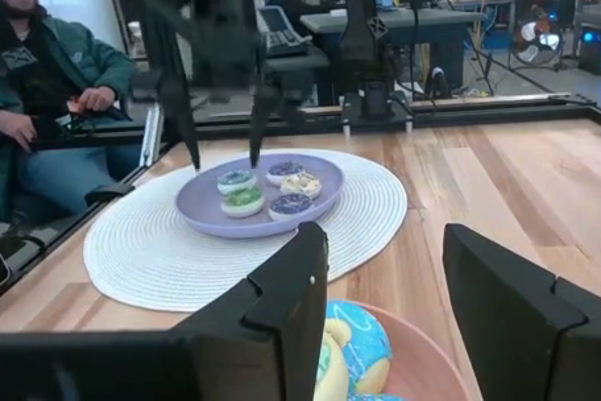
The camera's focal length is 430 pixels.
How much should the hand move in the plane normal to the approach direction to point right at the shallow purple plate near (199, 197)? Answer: left by 184 mm, down by 158 mm
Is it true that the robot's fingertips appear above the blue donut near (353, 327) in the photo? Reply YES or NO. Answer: YES
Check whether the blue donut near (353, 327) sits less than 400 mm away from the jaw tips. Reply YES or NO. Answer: YES
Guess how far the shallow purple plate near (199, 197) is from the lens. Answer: 509 mm
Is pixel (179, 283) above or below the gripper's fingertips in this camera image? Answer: below
